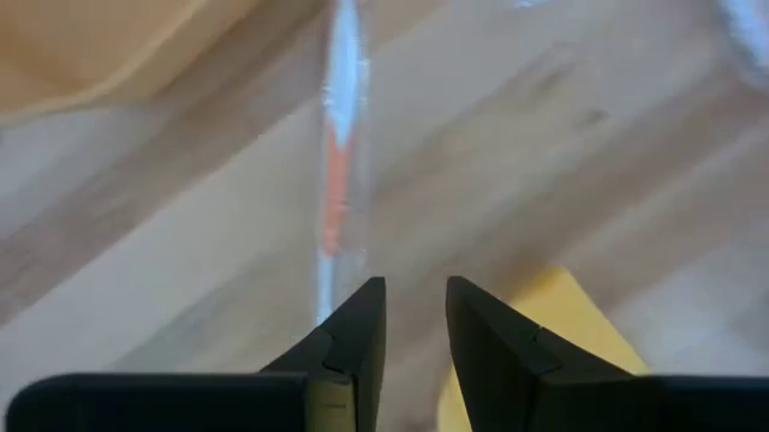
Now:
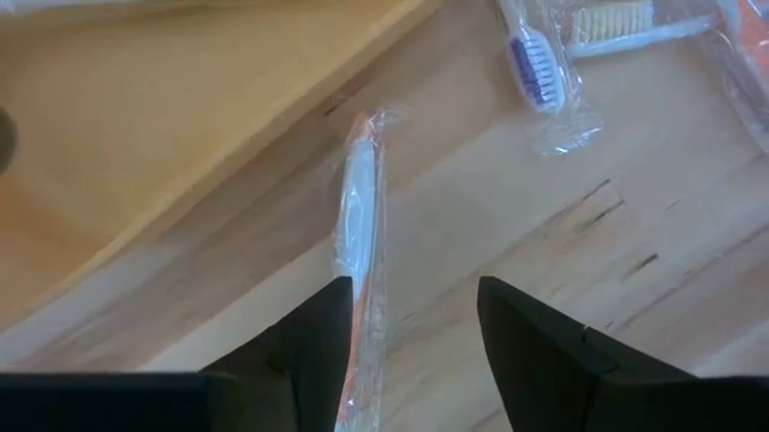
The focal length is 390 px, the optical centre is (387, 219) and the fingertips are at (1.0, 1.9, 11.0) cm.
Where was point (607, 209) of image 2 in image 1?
[559, 71]
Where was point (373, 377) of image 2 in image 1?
[359, 220]
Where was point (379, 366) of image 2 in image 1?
[364, 210]
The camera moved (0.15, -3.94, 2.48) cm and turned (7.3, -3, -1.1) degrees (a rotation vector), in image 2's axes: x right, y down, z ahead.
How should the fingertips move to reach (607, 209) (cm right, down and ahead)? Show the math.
Match in image 1: (559, 71)
Lens distortion: small
With the camera's turn undone = (559, 71) rotated by (-7.3, 3, 1.1) degrees = (579, 126)
Disparity in y = 126 - 209 = -83 px
Pixels from centre = 126 - 219 = -93 px
Depth = (focal length × move down - pixels from centre × move ahead) / disparity = (390 × (-3.94) - (-93) × 2.48) / (-83) = (-1536.6 - (-230.64)) / (-83) = -1305.96 / (-83) = 15.7 cm
Right of the camera = (x - centre x) × depth / focal length = (607 - 387) × 15.7 / 390 = 8.9 cm
Down from the camera = (y - centre y) × depth / focal length = (209 - 219) × 15.7 / 390 = -0.4 cm
From the fingertips = (right, down, depth) - fingertips = (8.9, -0.4, 15.7) - (1.0, 1.9, 11.0) = (7.9, -2.3, 4.7) cm
Between the fingers? no
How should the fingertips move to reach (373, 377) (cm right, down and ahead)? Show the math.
Match in image 1: (359, 220)
Lens distortion: small
With the camera's turn undone = (359, 220) rotated by (-7.3, 3, 1.1) degrees = (379, 270)
Disparity in y = 270 - 377 = -107 px
Pixels from centre = 270 - 219 = 51 px
Depth = (focal length × move down - pixels from centre × move ahead) / disparity = (390 × (-3.94) - 51 × 2.48) / (-107) = (-1536.6 - 126.48) / (-107) = -1663.08 / (-107) = 15.5 cm
Right of the camera = (x - centre x) × depth / focal length = (373 - 387) × 15.5 / 390 = -0.6 cm
Down from the camera = (y - centre y) × depth / focal length = (377 - 219) × 15.5 / 390 = 6.3 cm
From the fingertips = (right, down, depth) - fingertips = (-0.6, 6.3, 15.5) - (1.0, 1.9, 11.0) = (-1.6, 4.4, 4.5) cm
Between the fingers? no
